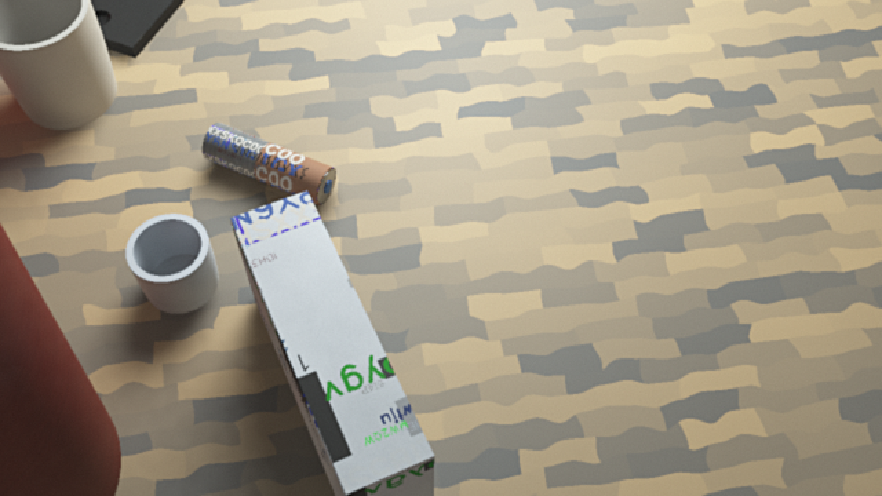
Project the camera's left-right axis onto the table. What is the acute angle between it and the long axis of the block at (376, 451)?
Roughly 65°
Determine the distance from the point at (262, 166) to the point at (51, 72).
Roughly 11.8 centimeters
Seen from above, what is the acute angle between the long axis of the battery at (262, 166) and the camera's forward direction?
Roughly 65°
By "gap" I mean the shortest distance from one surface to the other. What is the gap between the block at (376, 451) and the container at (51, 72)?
Roughly 14.9 centimeters
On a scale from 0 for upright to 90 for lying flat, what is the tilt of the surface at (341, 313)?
Roughly 90°
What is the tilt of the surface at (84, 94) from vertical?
Roughly 3°
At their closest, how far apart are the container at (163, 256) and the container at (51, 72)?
Roughly 10.1 centimeters
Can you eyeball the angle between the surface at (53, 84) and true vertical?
Roughly 2°
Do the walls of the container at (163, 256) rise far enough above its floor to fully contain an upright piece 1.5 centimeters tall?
Yep
